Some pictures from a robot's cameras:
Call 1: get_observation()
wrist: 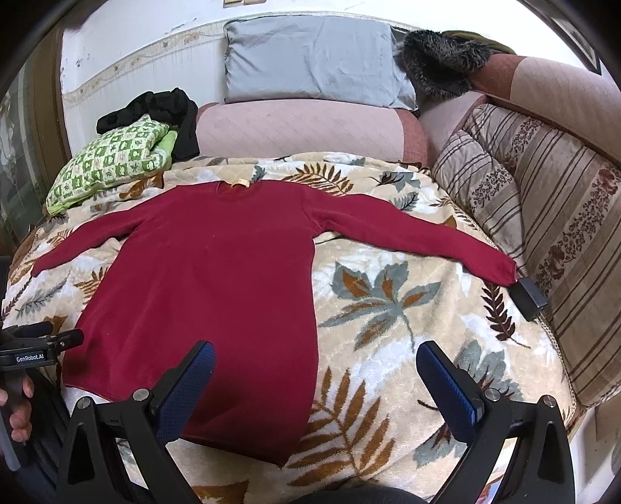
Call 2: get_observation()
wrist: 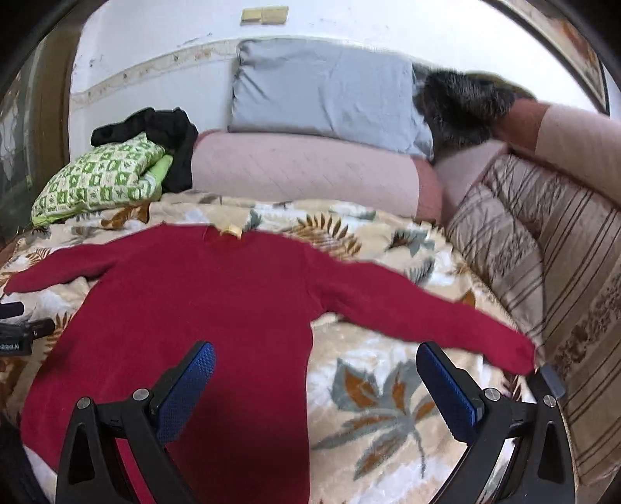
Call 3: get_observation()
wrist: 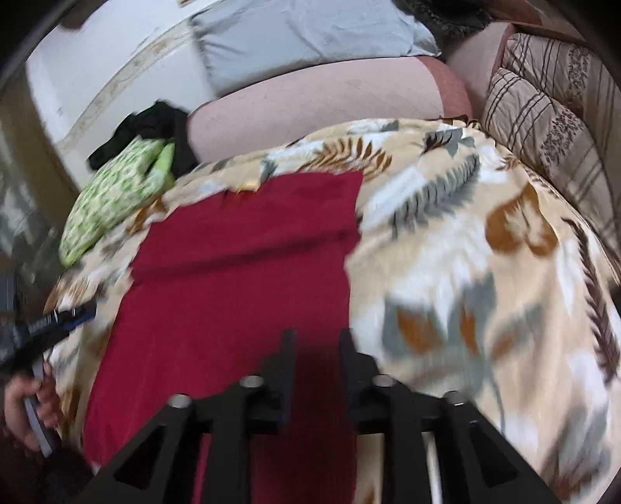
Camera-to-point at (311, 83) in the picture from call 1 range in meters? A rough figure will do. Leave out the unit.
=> 0.58
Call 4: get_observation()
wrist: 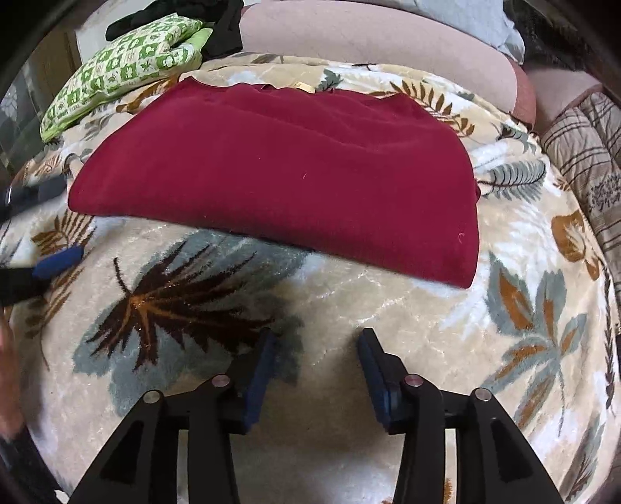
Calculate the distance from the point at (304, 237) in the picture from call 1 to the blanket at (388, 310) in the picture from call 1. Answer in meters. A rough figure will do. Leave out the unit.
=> 0.16
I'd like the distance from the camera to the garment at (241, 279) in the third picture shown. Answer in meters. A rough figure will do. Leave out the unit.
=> 0.26
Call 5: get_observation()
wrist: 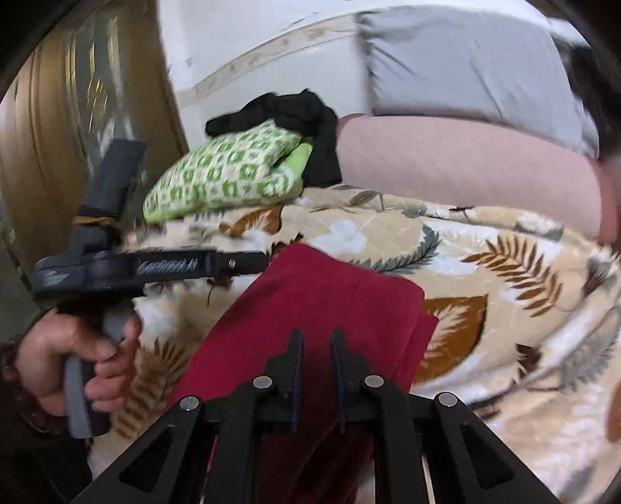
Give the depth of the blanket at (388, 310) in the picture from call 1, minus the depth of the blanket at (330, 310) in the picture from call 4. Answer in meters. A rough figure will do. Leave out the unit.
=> 0.16
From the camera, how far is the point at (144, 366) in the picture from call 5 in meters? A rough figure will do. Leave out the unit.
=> 0.24
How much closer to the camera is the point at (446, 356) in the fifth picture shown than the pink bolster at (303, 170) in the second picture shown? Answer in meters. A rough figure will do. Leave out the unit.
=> 0.36
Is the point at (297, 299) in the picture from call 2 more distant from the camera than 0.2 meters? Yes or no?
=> Yes.
